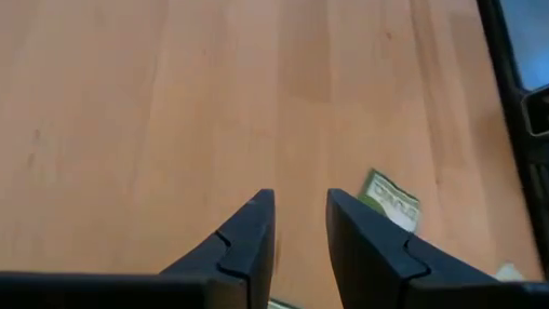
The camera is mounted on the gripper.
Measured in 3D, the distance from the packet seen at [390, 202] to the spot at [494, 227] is 0.103 metres.
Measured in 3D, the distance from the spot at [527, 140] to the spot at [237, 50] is 0.280 metres.
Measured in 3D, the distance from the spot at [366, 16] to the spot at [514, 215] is 0.227 metres.
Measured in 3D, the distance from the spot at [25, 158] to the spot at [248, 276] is 0.212 metres.
